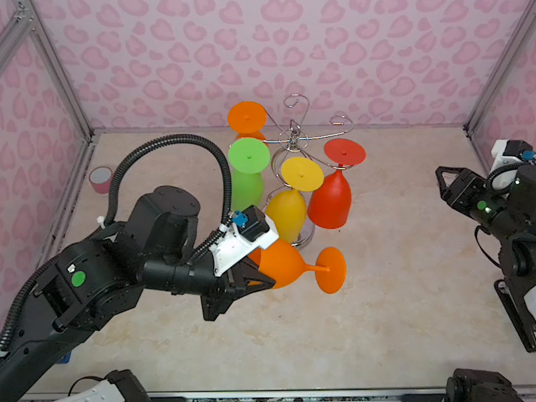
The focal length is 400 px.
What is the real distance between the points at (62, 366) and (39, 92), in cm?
64.9
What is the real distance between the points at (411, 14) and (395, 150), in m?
0.38
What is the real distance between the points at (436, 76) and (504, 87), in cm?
18.4
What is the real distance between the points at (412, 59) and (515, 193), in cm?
61.5
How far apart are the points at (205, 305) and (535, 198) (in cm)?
45.8
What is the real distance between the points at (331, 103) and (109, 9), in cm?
64.9
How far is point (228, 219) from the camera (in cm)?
47.0
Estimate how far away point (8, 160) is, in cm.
91.1
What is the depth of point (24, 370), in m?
0.39
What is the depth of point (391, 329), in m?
0.86
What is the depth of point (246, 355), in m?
0.82
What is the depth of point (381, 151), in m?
1.19
